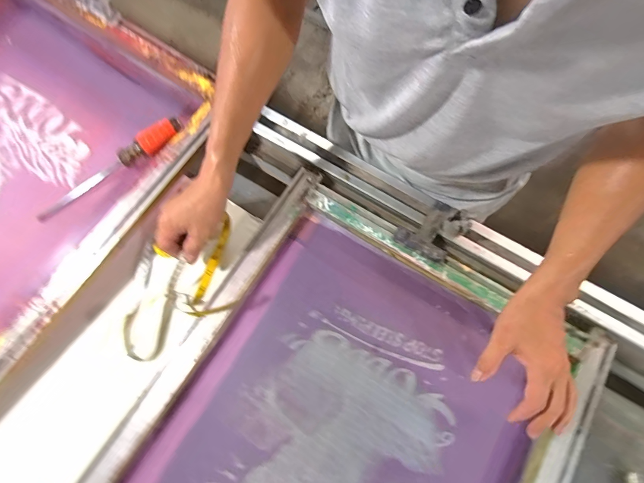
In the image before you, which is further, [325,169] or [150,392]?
[325,169]

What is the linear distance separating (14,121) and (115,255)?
0.980 ft

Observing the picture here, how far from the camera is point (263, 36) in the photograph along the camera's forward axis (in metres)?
0.40

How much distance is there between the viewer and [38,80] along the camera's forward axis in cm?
56.4

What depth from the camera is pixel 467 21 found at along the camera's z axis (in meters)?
0.23

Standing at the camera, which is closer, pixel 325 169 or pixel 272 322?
pixel 272 322

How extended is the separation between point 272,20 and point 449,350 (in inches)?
19.56

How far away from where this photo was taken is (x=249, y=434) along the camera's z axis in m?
0.46

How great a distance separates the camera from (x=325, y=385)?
0.49 m

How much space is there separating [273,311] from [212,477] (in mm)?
226

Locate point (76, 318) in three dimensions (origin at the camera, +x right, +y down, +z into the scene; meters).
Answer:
(-0.345, 0.109, 0.477)

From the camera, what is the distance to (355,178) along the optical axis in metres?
0.57

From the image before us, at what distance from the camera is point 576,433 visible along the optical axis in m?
0.45

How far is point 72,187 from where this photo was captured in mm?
528

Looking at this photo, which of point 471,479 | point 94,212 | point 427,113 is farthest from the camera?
point 94,212

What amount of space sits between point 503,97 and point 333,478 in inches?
19.10

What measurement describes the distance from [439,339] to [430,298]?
6.1cm

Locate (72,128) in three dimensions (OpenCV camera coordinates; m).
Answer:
(-0.399, -0.181, 0.543)

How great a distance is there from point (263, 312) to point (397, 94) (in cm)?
34.7

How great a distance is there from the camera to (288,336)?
506 millimetres

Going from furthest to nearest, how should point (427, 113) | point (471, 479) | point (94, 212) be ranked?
point (94, 212)
point (471, 479)
point (427, 113)

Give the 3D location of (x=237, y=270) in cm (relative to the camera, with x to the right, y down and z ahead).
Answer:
(-12.6, 4.3, 50.7)

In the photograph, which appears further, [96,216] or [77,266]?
[96,216]
